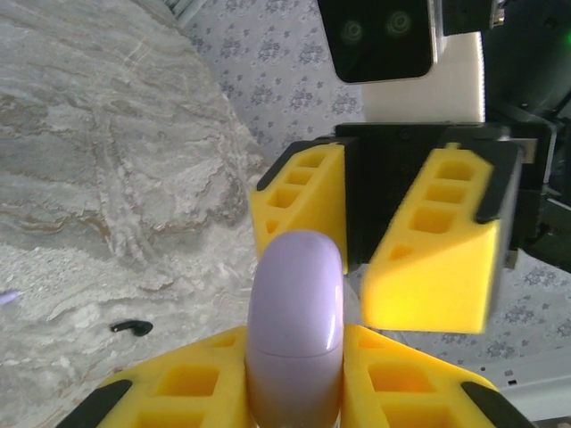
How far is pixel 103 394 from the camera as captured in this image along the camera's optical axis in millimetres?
58

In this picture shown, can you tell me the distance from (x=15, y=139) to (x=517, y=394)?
0.777 meters

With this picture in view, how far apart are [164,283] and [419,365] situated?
12.69 inches

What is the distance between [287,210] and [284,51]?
2.136ft

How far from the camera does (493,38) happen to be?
0.175 meters

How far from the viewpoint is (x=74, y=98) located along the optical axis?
374 mm

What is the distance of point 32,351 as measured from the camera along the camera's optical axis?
0.238 m

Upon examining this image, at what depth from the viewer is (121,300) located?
30.6cm

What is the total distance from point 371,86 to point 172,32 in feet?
1.946

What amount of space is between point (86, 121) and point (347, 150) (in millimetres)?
341

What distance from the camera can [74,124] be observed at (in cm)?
35.8

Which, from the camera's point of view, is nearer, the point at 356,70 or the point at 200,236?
the point at 356,70

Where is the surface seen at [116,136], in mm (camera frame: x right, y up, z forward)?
(-197, 88, 395)

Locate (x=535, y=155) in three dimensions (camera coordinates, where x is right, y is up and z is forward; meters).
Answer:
(0.094, 0.023, 0.133)

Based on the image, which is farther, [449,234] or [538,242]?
[538,242]

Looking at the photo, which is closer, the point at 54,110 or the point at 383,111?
the point at 383,111

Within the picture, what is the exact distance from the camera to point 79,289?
28.2 cm

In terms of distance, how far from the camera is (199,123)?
0.545m

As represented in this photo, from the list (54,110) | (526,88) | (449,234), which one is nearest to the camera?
(449,234)

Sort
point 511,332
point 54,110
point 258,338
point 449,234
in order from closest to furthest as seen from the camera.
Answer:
point 258,338 < point 449,234 < point 54,110 < point 511,332

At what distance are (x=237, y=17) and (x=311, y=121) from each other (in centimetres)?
25.7

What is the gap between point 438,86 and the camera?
140 mm

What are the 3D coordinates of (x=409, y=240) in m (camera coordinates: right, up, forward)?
(0.031, -0.007, 0.091)
